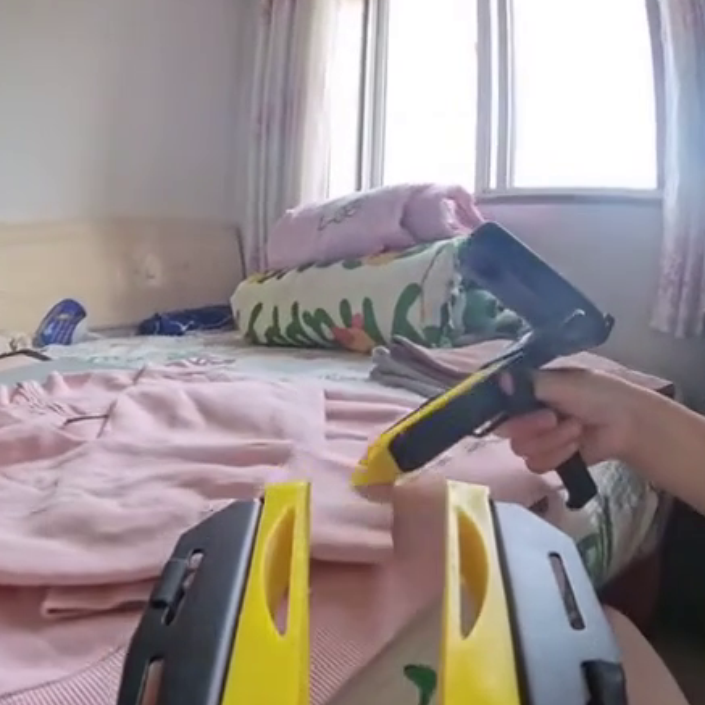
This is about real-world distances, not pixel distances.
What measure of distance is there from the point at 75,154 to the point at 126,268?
71.9 centimetres

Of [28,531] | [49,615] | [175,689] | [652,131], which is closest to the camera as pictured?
[175,689]

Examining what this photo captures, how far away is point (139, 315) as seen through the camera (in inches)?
94.58

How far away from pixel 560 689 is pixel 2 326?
251.2 cm

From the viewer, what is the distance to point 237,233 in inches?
111.45

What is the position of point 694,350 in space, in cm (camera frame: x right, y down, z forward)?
(99.9, -6.4, 111.8)

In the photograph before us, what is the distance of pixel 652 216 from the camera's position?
1277 mm

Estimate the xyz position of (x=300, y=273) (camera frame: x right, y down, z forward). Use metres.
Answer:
(-0.176, -0.275, 1.566)

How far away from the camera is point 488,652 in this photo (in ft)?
0.206

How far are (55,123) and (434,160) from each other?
198.8cm

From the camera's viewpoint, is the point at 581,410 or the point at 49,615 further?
the point at 581,410

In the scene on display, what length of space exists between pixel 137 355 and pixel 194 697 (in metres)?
1.466

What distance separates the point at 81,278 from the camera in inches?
85.87

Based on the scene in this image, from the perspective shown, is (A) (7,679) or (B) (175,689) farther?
(A) (7,679)

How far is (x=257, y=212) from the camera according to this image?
251.9 cm

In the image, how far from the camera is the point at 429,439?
0.286 m

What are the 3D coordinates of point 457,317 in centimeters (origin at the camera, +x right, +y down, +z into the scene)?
(26.8, -9.8, 116.4)

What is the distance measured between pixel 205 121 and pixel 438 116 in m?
1.417

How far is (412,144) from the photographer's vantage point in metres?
2.264

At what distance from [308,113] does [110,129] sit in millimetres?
1113

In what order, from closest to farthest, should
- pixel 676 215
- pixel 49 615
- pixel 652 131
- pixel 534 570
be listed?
pixel 534 570 → pixel 49 615 → pixel 676 215 → pixel 652 131

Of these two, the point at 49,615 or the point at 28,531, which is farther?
the point at 28,531

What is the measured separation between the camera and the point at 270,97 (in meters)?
2.342
